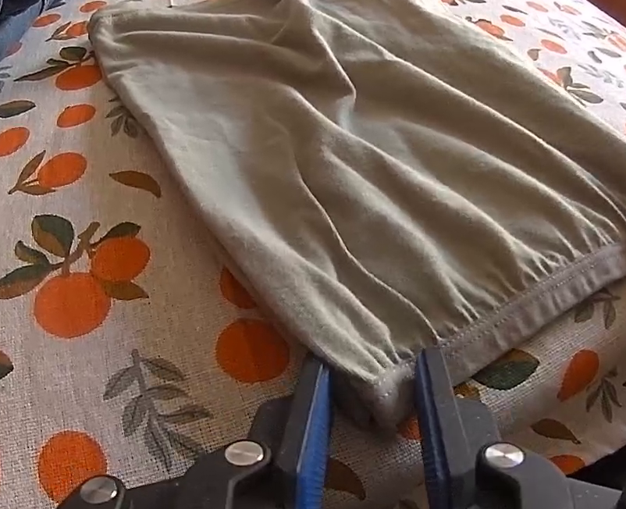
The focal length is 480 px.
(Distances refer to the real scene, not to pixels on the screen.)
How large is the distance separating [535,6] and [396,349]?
14.26 inches

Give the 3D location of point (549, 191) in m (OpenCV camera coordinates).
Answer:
(0.087, -0.023, 0.163)

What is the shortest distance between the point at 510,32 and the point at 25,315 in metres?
0.327

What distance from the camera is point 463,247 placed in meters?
0.146

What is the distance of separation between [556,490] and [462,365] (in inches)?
2.58

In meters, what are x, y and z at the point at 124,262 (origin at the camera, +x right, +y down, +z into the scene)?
(-0.061, 0.003, 0.148)

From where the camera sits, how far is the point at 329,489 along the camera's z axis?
0.363ft

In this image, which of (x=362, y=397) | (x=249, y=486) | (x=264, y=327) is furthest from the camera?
(x=264, y=327)

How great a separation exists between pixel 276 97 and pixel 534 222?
11.1cm

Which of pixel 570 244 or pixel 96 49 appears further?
pixel 96 49

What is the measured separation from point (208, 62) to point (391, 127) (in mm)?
94

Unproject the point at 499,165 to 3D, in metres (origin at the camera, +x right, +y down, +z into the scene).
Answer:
(0.070, -0.034, 0.170)

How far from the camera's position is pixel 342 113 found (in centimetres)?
18.4

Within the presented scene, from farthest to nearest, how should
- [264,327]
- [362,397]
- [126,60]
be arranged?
[126,60], [264,327], [362,397]

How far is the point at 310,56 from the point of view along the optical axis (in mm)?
201

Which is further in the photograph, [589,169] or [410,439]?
[589,169]

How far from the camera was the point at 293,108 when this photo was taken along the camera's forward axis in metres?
0.180

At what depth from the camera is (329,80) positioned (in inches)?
7.62

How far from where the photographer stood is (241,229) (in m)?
0.142

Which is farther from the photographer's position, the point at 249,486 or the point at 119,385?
the point at 119,385

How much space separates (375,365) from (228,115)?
12.0cm

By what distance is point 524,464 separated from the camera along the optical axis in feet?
0.227

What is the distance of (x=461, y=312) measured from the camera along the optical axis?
0.430 ft
